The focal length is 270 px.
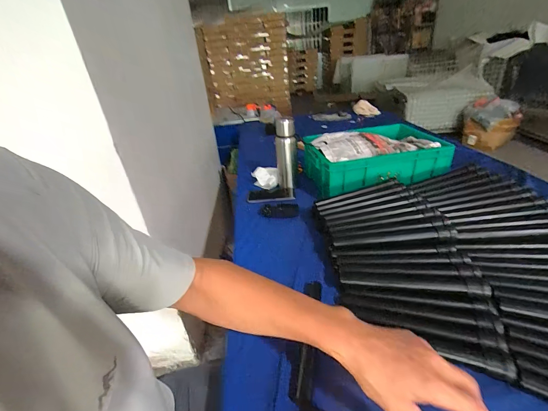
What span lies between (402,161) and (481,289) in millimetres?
429

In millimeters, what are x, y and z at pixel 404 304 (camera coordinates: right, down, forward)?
(230, 175, 487)

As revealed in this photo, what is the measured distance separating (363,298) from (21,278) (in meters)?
0.49

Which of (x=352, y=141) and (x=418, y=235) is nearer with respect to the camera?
(x=418, y=235)

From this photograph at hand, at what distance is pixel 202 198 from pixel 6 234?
130.8 cm

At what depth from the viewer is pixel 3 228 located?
17.7 centimetres

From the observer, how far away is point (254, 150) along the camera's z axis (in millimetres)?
1443

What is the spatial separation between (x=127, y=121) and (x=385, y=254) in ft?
3.79

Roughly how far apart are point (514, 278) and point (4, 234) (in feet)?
2.29

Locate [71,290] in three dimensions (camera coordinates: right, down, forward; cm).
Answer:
(-15.7, 6.5, 21.2)

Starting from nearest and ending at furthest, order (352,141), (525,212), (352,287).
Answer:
1. (352,287)
2. (525,212)
3. (352,141)

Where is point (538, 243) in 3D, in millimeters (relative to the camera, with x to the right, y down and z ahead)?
(522, 75, 542)

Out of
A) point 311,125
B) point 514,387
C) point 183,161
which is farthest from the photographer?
point 311,125

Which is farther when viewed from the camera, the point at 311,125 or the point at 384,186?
the point at 311,125

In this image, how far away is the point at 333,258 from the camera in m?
0.60

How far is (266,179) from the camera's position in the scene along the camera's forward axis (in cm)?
98.0

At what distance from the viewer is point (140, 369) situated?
0.963 feet

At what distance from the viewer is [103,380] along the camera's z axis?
0.24m

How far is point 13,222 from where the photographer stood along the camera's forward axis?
181mm

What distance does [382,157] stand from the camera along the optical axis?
78.3 centimetres

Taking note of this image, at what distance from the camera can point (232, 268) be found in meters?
0.39

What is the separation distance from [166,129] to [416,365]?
127.8 cm

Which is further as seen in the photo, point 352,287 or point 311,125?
point 311,125
